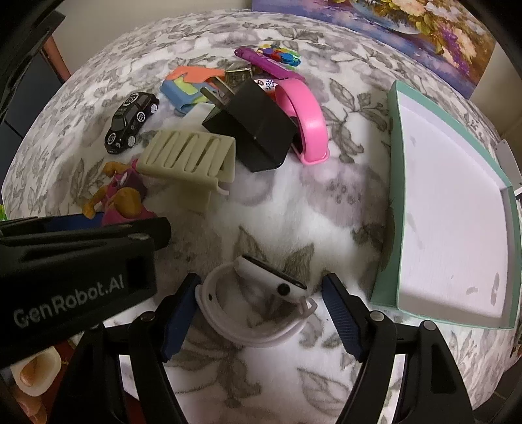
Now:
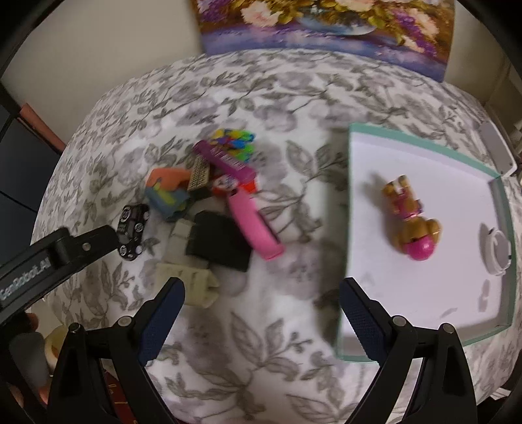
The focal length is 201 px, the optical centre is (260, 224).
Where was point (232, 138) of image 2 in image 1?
[280, 52]
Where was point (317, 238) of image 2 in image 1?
[359, 162]
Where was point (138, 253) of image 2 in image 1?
[129, 145]
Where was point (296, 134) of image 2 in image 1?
[339, 76]
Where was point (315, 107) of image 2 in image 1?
[359, 65]
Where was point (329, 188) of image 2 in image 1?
[371, 125]
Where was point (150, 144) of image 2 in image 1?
[177, 58]
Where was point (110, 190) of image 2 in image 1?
[117, 92]
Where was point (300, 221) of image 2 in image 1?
[342, 142]
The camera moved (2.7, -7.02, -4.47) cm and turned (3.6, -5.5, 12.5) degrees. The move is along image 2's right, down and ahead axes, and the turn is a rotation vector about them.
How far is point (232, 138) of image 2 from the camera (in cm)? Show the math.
In image 1: (280, 52)
Lens distortion: too large to triangulate
Depth by eye ≈ 19.4 cm
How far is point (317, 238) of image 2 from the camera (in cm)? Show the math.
In image 1: (359, 162)
Lens distortion: too large to triangulate
Depth by eye ≈ 18.0 cm
